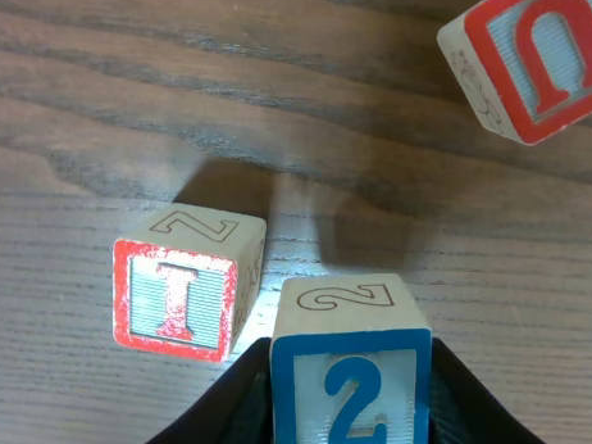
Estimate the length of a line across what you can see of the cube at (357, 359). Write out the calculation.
Actual size ≈ 2.9 cm
Edges: (271, 359), (429, 359)
Size in the image = 429 - 271 = 158 px
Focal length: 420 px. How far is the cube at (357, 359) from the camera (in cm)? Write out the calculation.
Distance = focal length × actual size / size in the image = 420 × 2.9 / 158 = 7.7 cm
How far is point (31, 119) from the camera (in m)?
0.119
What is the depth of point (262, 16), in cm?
10.8
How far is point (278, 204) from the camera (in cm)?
12.4
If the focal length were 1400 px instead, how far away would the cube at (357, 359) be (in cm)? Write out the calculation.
Distance = focal length × actual size / size in the image = 1400 × 2.9 / 158 = 25.7 cm
